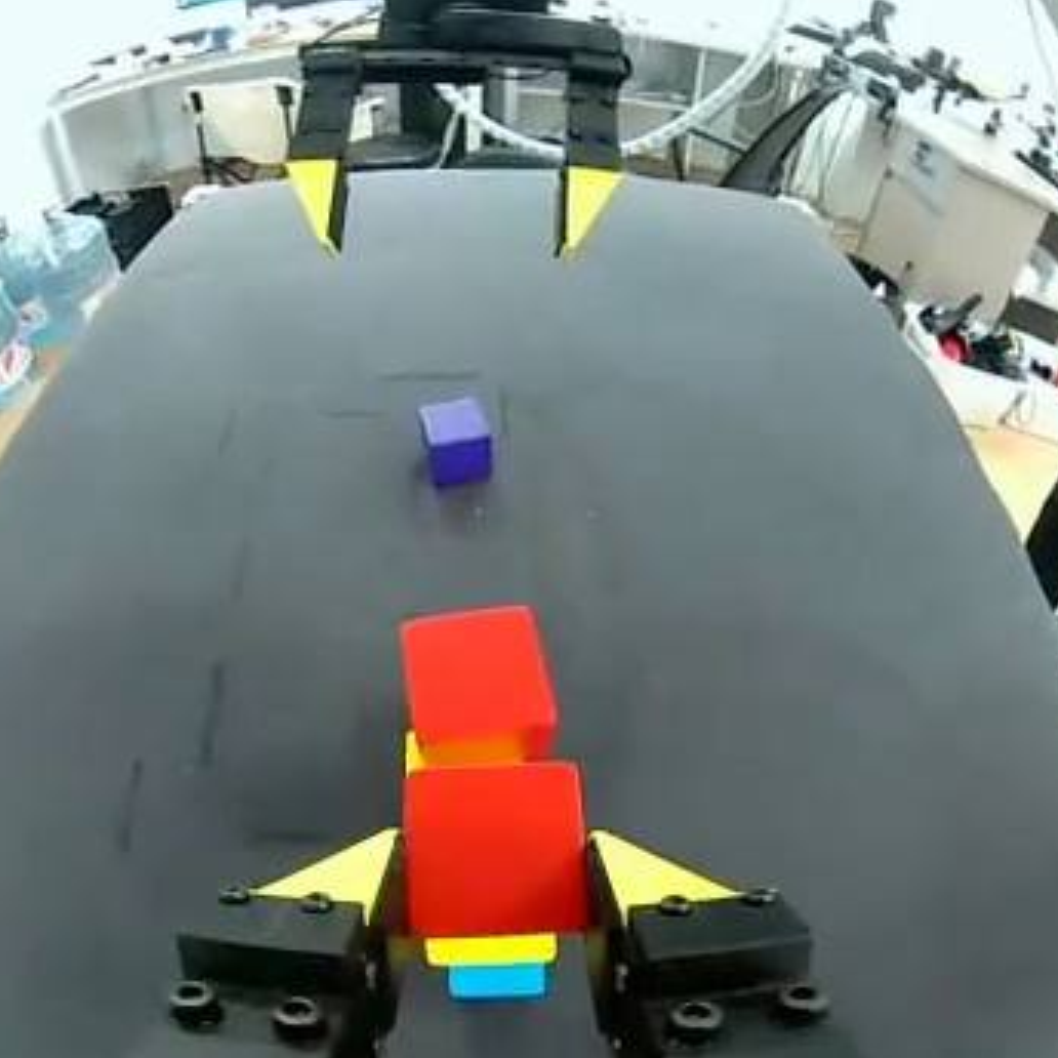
Prompt: I'm about to grab the red top cube at (475, 665). How wide is it?
A. 99 mm
B. 17 mm
C. 55 mm
D. 31 mm
Response: D

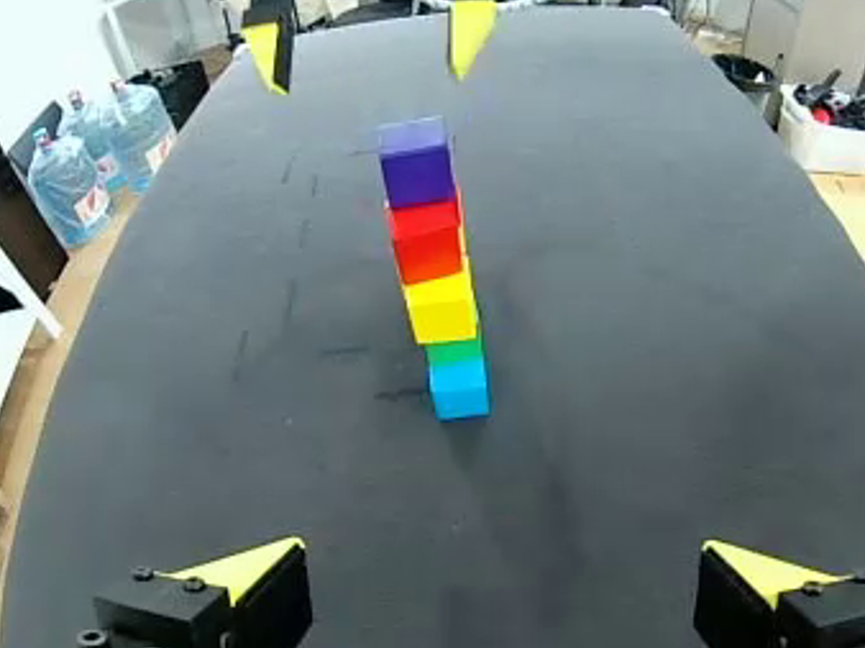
Prompt: I'm about to grab the purple cube at (415, 160). How wide is it?
A. 7 mm
B. 30 mm
C. 15 mm
D. 60 mm
Response: B

